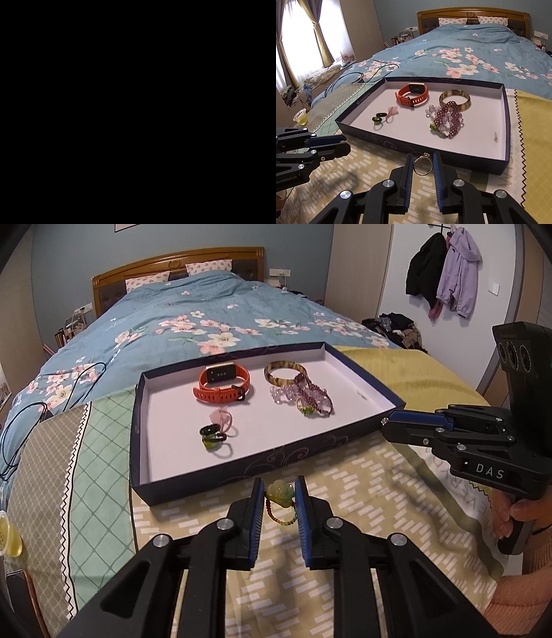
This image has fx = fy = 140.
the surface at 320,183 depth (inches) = 6.7
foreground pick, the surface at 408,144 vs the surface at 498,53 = surface at 408,144
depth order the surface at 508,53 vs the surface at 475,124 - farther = surface at 508,53
